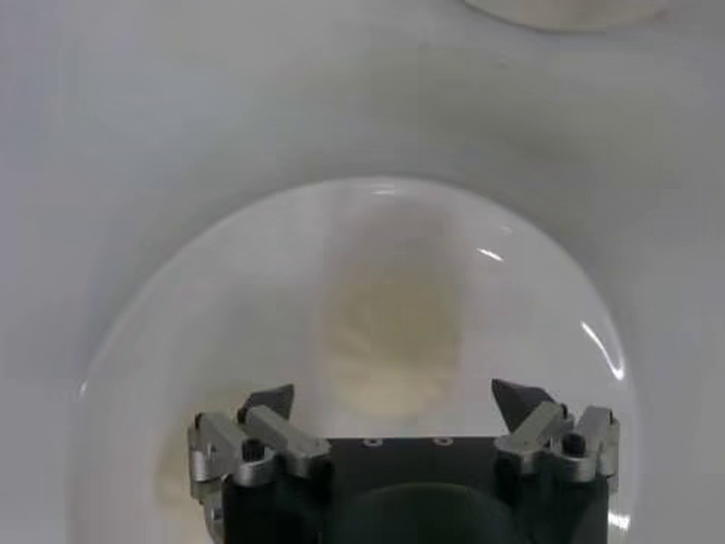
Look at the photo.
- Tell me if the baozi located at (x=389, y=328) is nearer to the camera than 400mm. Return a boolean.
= true
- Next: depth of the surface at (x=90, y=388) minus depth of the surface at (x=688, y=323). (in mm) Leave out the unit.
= -71
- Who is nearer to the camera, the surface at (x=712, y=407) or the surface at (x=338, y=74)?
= surface at (x=338, y=74)
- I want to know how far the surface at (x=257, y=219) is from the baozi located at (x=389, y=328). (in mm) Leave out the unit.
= 92
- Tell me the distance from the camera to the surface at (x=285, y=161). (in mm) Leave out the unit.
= 268
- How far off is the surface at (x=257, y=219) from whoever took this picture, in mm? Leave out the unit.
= 248
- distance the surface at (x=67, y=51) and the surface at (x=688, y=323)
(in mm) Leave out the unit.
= 395
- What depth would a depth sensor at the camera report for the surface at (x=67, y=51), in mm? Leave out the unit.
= 251
